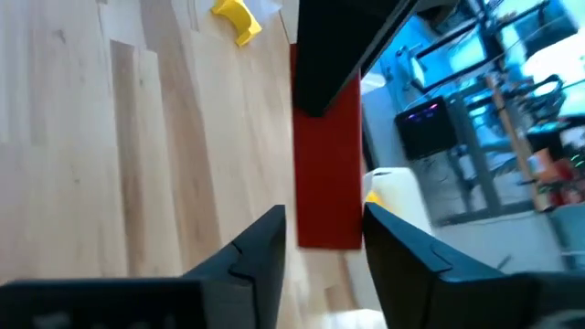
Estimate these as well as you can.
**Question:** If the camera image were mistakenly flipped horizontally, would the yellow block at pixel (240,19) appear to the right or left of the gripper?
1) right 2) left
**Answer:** 1) right

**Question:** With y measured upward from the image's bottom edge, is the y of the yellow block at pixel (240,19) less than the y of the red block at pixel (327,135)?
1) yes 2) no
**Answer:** 2) no

